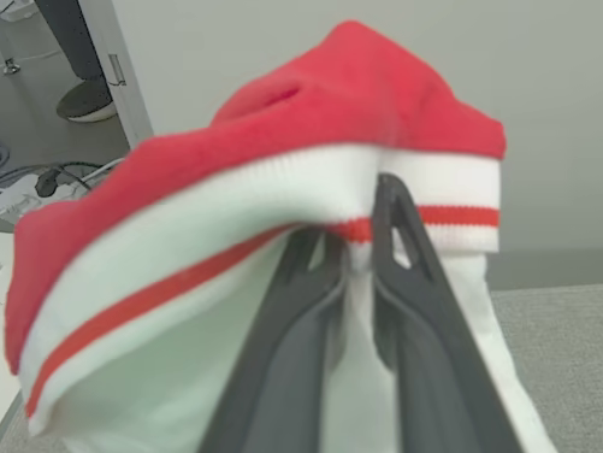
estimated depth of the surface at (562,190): 61 cm
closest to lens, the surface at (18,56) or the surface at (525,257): the surface at (525,257)
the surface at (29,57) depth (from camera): 149 cm
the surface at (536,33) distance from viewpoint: 48 cm
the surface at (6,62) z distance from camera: 144 cm
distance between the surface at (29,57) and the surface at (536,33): 138 cm
